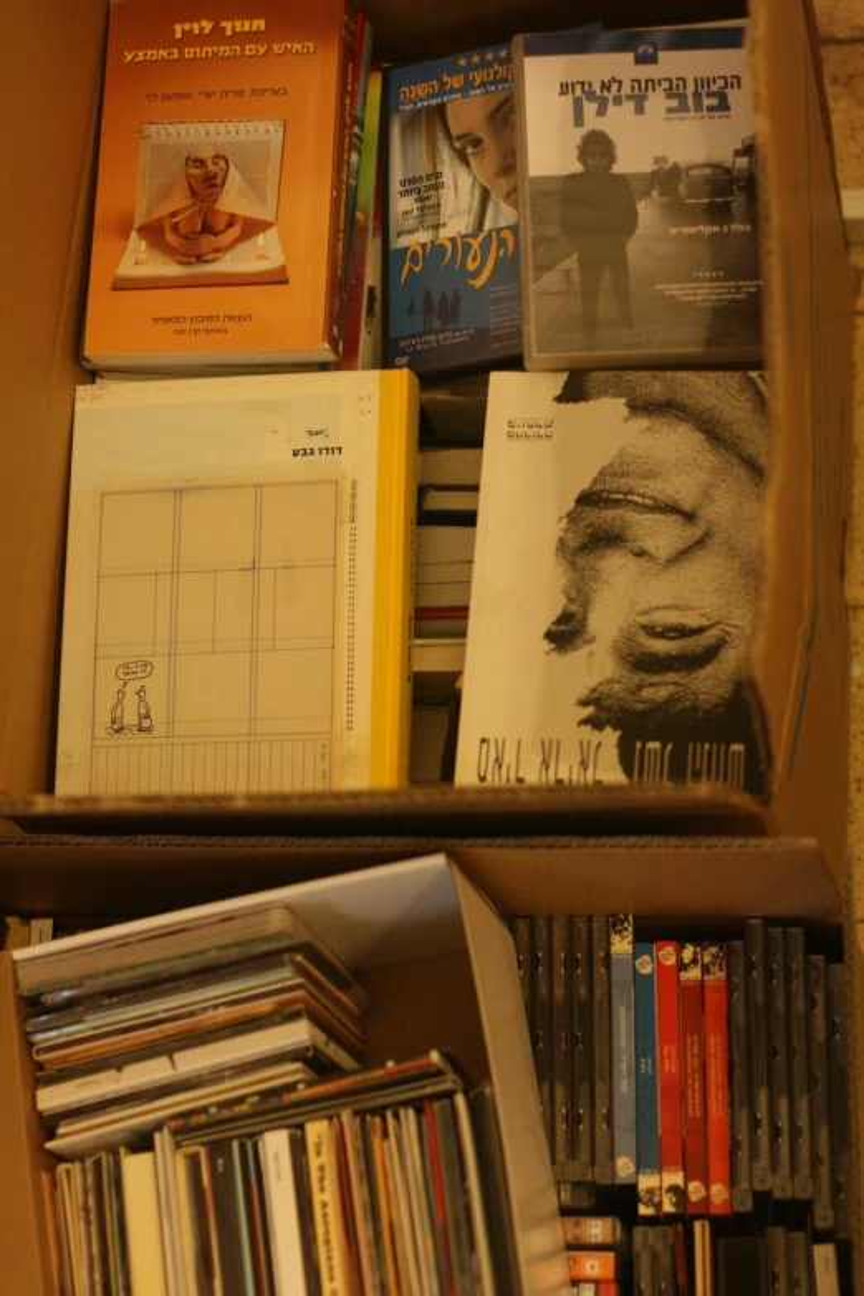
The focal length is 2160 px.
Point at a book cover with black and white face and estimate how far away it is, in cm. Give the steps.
Pixel: (618, 583)
Edges: (591, 785), (638, 374)
Size in the image = sqrt((638 - 591)**2 + (785 - 374)**2) = 414 px
Real size ~ 22.9 cm
Depth = focal length * real size / size in the image = 2160 * 22.9 / 414 = 119.5 cm
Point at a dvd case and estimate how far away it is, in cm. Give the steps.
Pixel: (636, 197)
Edges: (629, 32), (646, 363)
Size in the image = sqrt((646 - 629)**2 + (363 - 32)**2) = 331 px
Real size ~ 19.2 cm
Depth = focal length * real size / size in the image = 2160 * 19.2 / 331 = 125.3 cm
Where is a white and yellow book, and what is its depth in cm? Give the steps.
Pixel: (239, 586)
Edges: (199, 792), (282, 374)
Size in the image = sqrt((282 - 199)**2 + (792 - 374)**2) = 426 px
Real size ~ 24.5 cm
Depth = focal length * real size / size in the image = 2160 * 24.5 / 426 = 124.2 cm
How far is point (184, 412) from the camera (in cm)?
128.4
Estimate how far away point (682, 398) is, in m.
1.227
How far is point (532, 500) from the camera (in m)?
1.226
